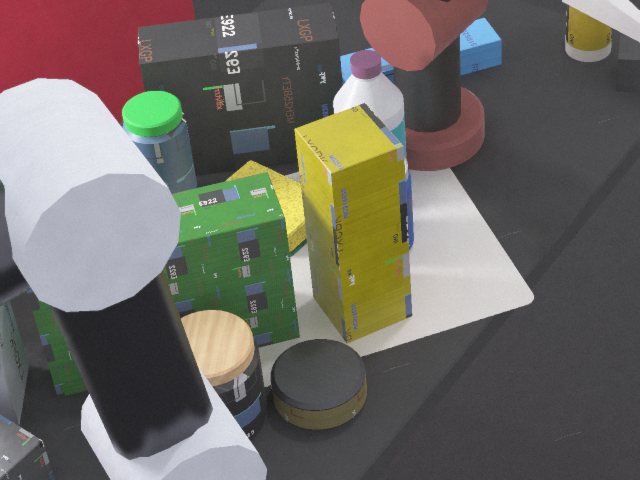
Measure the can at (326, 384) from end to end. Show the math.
Actual span ≈ 8.4 cm
Edge pixels: (271, 384), (366, 384)
Span in the image = 366 − 271 = 95 px
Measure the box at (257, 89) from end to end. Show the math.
Actual span ≈ 16.5 cm
Edge pixels: (179, 99), (341, 79)
Span in the image = √((341 − 179)² + (99 − 79)²) = 163 px
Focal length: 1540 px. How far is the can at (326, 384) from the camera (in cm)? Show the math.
Depth = focal length × actual span ÷ span in the image = 1540 × 8.4 ÷ 95 = 136.2 cm
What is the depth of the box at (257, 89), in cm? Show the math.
Depth = focal length × actual span ÷ span in the image = 1540 × 16.5 ÷ 163 = 155.9 cm
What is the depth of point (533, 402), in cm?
247.6
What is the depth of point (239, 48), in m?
1.533
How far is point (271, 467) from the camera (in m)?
1.339
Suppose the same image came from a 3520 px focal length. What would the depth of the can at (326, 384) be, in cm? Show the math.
Depth = focal length × actual span ÷ span in the image = 3520 × 8.4 ÷ 95 = 311.2 cm
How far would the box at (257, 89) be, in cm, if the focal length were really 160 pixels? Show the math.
Depth = focal length × actual span ÷ span in the image = 160 × 16.5 ÷ 163 = 16.2 cm
